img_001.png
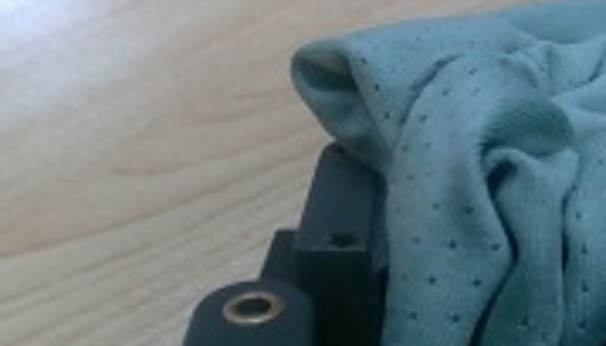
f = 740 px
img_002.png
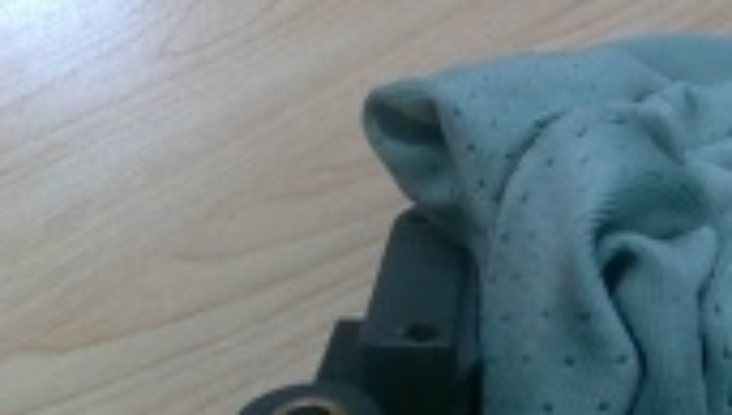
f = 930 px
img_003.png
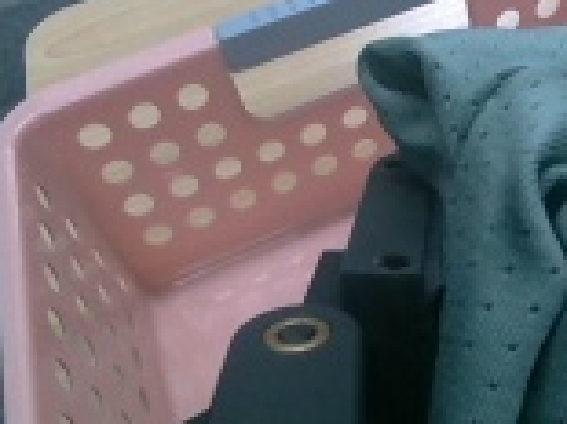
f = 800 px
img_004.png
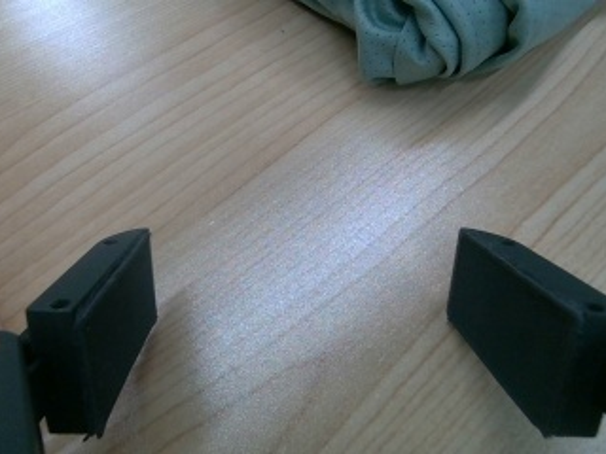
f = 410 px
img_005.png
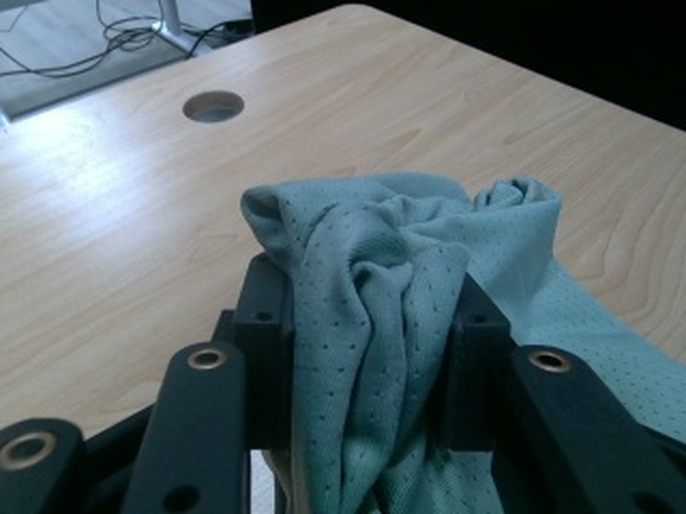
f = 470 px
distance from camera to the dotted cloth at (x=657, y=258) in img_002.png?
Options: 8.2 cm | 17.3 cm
8.2 cm
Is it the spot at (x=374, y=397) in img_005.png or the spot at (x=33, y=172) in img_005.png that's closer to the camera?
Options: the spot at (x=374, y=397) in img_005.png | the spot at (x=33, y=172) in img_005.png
the spot at (x=374, y=397) in img_005.png
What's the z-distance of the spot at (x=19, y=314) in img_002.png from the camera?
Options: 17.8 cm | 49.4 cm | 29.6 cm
17.8 cm
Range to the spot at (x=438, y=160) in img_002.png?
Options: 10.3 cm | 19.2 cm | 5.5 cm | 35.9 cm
10.3 cm
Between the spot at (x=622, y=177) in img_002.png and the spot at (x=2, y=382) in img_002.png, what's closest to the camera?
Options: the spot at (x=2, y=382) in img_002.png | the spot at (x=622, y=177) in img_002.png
the spot at (x=622, y=177) in img_002.png
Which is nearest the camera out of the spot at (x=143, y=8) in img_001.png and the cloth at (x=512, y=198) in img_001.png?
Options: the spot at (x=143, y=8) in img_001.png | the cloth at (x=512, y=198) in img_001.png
the cloth at (x=512, y=198) in img_001.png
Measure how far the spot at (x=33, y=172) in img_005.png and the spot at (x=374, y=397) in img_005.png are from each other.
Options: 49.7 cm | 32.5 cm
32.5 cm
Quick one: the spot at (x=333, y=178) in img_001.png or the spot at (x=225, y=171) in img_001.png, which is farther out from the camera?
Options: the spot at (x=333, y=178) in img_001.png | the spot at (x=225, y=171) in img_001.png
the spot at (x=225, y=171) in img_001.png
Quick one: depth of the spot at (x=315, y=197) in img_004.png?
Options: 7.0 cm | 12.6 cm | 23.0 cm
12.6 cm
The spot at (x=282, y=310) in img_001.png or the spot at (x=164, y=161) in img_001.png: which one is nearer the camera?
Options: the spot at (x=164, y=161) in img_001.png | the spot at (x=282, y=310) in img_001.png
the spot at (x=282, y=310) in img_001.png
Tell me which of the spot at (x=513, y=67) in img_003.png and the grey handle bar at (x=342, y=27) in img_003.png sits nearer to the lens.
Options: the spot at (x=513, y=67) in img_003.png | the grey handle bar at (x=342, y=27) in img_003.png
the spot at (x=513, y=67) in img_003.png
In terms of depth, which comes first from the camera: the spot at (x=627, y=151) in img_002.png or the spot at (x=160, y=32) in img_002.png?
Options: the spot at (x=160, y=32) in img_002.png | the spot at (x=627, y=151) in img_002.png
the spot at (x=627, y=151) in img_002.png
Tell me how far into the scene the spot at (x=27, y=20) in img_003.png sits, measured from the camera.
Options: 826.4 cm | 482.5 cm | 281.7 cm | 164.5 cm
164.5 cm
